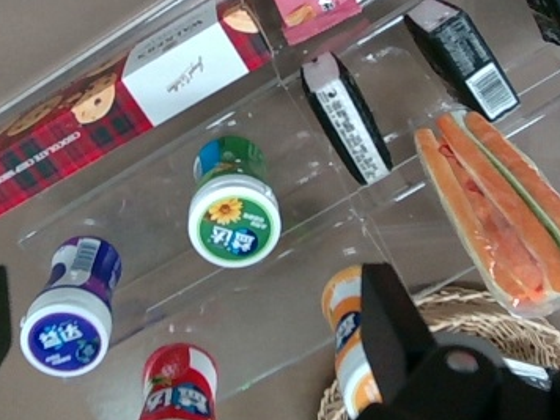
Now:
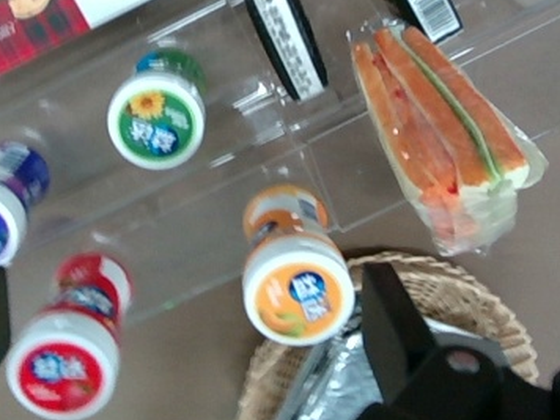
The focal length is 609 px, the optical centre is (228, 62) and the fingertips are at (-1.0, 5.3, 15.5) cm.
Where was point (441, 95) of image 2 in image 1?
[516, 192]
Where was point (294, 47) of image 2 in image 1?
[359, 137]
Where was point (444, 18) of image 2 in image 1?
[501, 96]
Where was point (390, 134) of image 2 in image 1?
[471, 235]
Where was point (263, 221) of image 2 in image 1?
[344, 308]
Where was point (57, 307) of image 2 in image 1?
[158, 414]
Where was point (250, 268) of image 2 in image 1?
[345, 366]
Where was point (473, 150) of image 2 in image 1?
[558, 255]
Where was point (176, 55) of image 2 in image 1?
[239, 144]
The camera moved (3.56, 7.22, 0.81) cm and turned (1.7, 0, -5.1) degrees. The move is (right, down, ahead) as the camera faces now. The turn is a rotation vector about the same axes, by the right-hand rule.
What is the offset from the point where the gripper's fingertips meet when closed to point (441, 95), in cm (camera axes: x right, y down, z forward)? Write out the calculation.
In image 1: (516, 192)
Lens distortion: small
Without the rotation = (516, 192) rotated by (-1.7, 0, 5.1) degrees = (505, 236)
Parallax in y = 236 - 95 = 141 px
Pixels from centre = 236 - 62 = 174 px
Depth = (focal length * move down - pixels from centre * move ahead) / parallax = (609 * 7.22 - 174 * 0.81) / 141 = (4396.98 - 140.94) / 141 = 4256.04 / 141 = 30.2 cm
Right of the camera = (x - centre x) * depth / focal length = (441 - 228) * 30.2 / 609 = 10.6 cm
Down from the camera = (y - centre y) * depth / focal length = (95 - 62) * 30.2 / 609 = 1.6 cm
From the fingertips = (right, down, depth) - fingertips = (10.6, 1.6, 30.2) - (-1.0, 5.3, 15.5) = (11.6, -3.7, 14.7) cm
Between the fingers? no
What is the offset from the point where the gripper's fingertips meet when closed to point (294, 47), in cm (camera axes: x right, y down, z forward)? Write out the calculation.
In image 1: (359, 137)
Lens distortion: small
Without the rotation = (359, 137) rotated by (-1.7, 0, 5.1) degrees = (352, 167)
Parallax in y = 167 - 47 = 120 px
Pixels from centre = 167 - 62 = 105 px
Depth = (focal length * move down - pixels from centre * move ahead) / parallax = (609 * 7.22 - 105 * 0.81) / 120 = (4396.98 - 85.05) / 120 = 4311.93 / 120 = 35.9 cm
Right of the camera = (x - centre x) * depth / focal length = (294 - 228) * 35.9 / 609 = 3.9 cm
Down from the camera = (y - centre y) * depth / focal length = (47 - 62) * 35.9 / 609 = -0.9 cm
From the fingertips = (right, down, depth) - fingertips = (3.9, -0.9, 35.9) - (-1.0, 5.3, 15.5) = (4.9, -6.2, 20.4) cm
Between the fingers? no
